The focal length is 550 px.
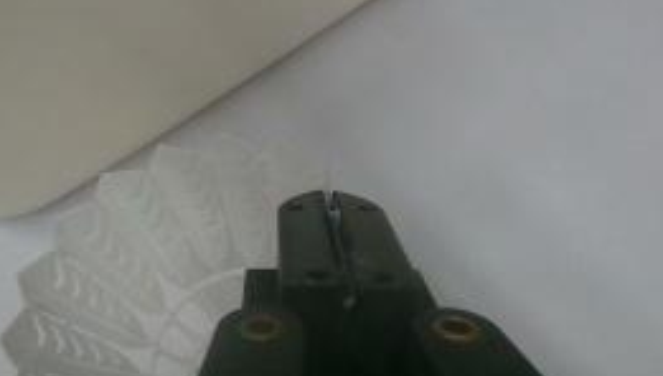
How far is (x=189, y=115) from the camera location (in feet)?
0.690

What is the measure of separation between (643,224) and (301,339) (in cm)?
18.7

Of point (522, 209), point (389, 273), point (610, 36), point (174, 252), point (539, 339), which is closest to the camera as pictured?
point (389, 273)

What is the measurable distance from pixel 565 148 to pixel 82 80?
0.179 metres

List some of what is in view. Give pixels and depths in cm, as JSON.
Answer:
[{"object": "white shuttlecock", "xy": [140, 275], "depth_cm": 15.7}, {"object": "white bin", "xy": [49, 31], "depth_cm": 13.6}]

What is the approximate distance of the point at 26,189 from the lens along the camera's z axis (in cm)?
17.9

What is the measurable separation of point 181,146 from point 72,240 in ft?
0.241

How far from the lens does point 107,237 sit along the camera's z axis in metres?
0.155

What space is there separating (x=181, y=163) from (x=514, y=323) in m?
0.125

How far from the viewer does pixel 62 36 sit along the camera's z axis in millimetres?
140

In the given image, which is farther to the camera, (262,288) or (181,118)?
(181,118)

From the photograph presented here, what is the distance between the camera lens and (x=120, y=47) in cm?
15.7

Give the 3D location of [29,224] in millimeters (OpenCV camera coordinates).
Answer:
(-115, 14, 198)

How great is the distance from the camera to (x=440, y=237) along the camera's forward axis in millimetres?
208

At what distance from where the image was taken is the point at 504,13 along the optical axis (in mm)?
256

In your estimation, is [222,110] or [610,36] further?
[610,36]

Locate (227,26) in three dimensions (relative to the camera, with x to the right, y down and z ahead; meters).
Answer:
(-0.035, -0.054, 0.184)

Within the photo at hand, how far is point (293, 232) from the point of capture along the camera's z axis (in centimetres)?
9.5
